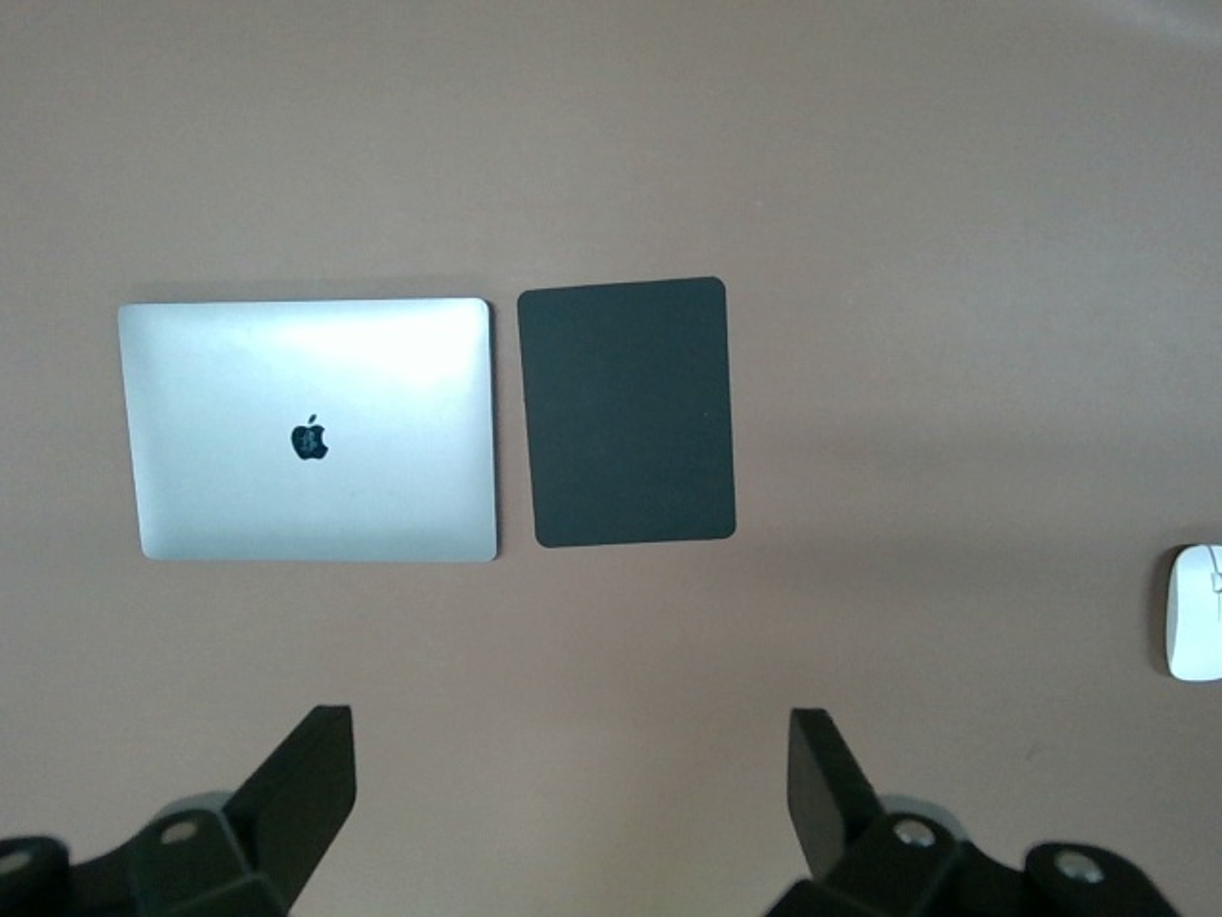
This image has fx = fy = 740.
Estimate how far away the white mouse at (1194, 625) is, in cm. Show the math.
Actual size ≈ 11.1 cm
Endpoints: (1194, 547), (1194, 681)
Size in the image = 681 − 547 = 134 px
Depth = focal length × actual size / size in the image = 740 × 11.1 / 134 = 61.3 cm
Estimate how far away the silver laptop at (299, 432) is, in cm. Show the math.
Actual size ≈ 30.7 cm
Endpoints: (130, 435), (493, 429)
Size in the image = √((493 − 130)² + (435 − 429)²) = 363 px
Depth = focal length × actual size / size in the image = 740 × 30.7 / 363 = 62.6 cm
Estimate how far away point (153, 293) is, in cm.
59.7
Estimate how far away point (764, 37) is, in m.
0.553
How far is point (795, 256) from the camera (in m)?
0.573
